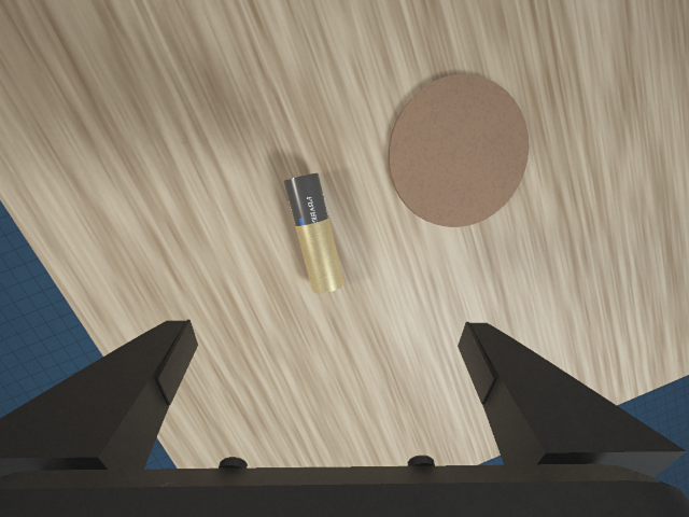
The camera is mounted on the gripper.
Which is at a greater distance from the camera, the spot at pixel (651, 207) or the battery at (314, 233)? spot at pixel (651, 207)
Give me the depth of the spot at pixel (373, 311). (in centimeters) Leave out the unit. 22.0
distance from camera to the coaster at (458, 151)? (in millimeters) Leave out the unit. 198
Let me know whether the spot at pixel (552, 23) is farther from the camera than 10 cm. Yep.
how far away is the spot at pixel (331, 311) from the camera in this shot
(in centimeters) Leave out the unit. 21.6
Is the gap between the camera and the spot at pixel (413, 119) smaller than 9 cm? Nope.
